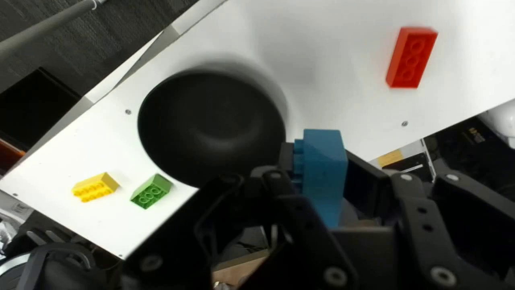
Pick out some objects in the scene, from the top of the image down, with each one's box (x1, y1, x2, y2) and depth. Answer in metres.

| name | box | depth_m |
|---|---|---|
| red toy brick | [386, 27, 438, 88] | 0.314 |
| black bowl | [138, 71, 285, 187] | 0.403 |
| yellow toy brick | [72, 172, 119, 202] | 0.464 |
| green toy brick | [130, 174, 173, 209] | 0.457 |

